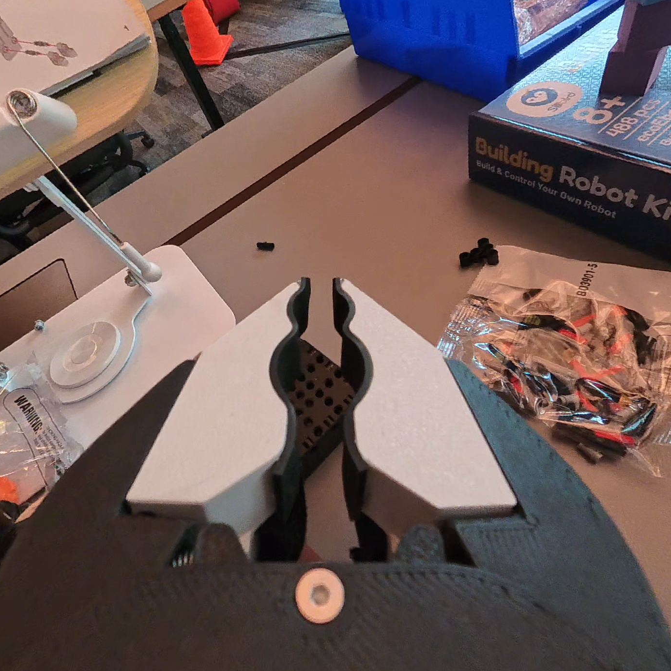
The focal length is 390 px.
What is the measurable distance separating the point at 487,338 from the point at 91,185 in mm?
1364

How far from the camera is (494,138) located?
27.8 cm

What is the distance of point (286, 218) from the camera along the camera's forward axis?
1.192ft

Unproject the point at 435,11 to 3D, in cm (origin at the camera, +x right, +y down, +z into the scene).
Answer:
(9.3, -30.5, 36.0)

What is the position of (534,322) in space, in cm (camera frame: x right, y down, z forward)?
(11.8, -0.9, 23.6)

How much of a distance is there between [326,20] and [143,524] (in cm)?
341.6

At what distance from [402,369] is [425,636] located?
0.175ft

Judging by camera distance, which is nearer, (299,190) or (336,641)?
(336,641)

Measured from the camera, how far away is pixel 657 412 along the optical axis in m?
0.196

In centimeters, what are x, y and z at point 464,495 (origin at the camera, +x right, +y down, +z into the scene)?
(2.1, 2.6, 6.6)

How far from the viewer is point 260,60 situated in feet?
8.412

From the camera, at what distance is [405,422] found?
0.079m

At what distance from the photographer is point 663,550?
0.172 m

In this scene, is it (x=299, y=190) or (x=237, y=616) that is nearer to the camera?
(x=237, y=616)

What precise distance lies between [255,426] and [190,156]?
0.503 metres

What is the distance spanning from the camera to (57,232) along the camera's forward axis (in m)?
0.460

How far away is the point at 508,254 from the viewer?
0.272 meters

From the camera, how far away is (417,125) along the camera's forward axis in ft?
1.289

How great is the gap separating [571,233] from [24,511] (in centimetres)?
38.8

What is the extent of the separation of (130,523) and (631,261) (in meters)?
0.300

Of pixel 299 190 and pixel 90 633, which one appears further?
pixel 299 190
